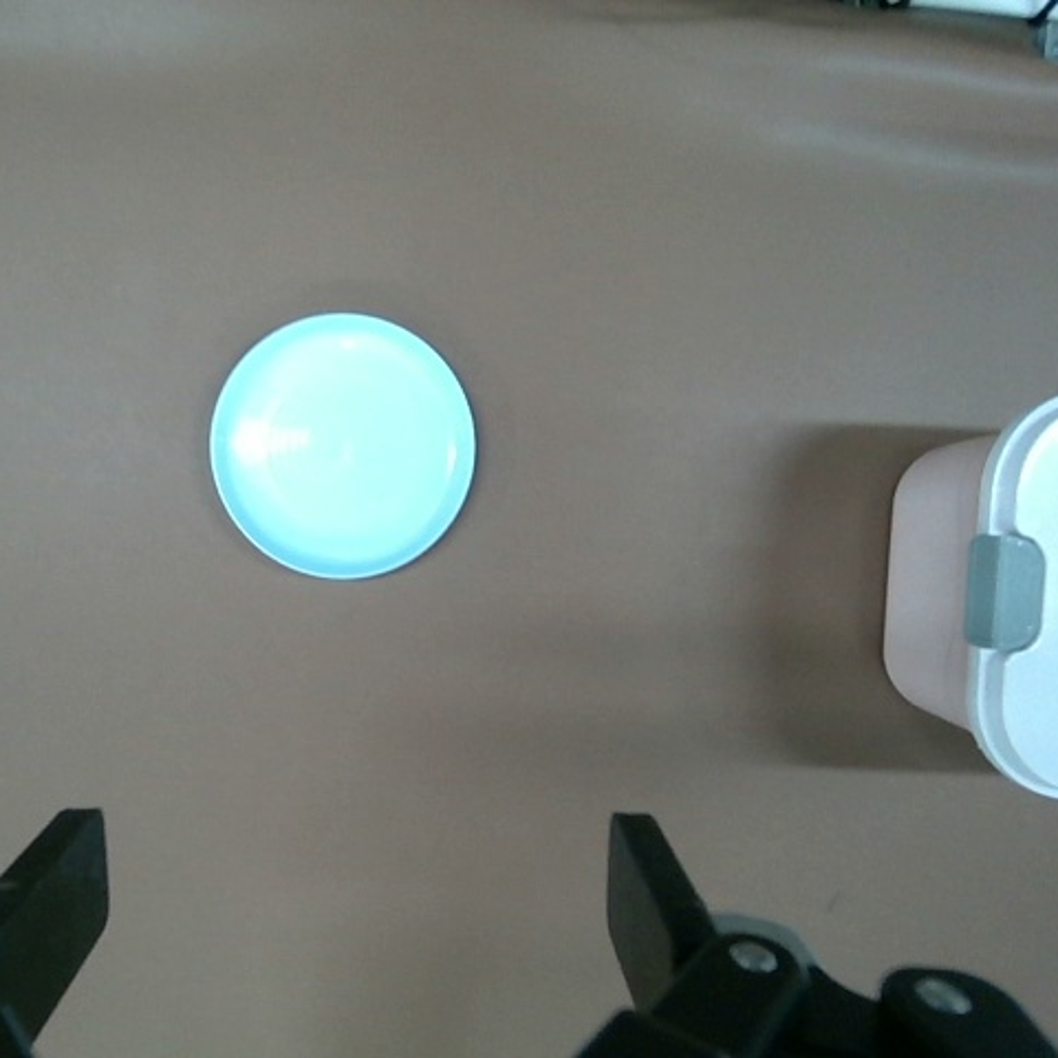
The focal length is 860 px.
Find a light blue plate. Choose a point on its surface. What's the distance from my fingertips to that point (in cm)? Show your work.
Where the fingertips would meet: pixel (356, 861), depth: about 16.4 cm
Light blue plate: pixel (342, 419), depth: about 60.9 cm
Forward = object depth - fingertip depth = 60.9 - 16.4 = 44.5 cm
Right of the fingertips: about -3.8 cm
Down from the fingertips: about -14.7 cm
Distance = sqrt(forward^2 + right^2 + down^2) = sqrt(44.5^2 + (-3.8)^2 + (-14.7)^2) = 47.0 cm
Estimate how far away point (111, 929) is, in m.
0.625
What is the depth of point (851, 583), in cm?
63.6
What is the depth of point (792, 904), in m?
0.644
